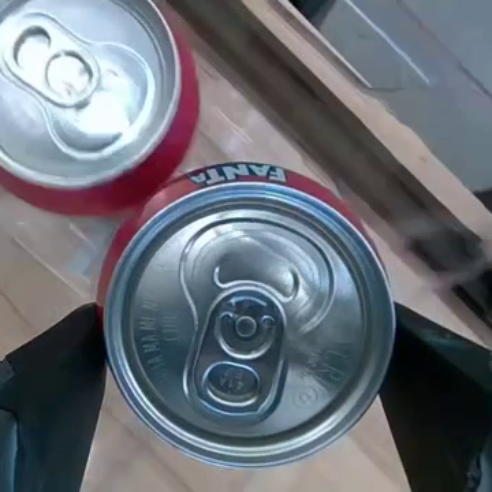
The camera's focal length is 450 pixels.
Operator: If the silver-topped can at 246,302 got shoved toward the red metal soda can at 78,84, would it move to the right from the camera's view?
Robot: no
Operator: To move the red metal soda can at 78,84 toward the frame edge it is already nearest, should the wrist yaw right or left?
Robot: right
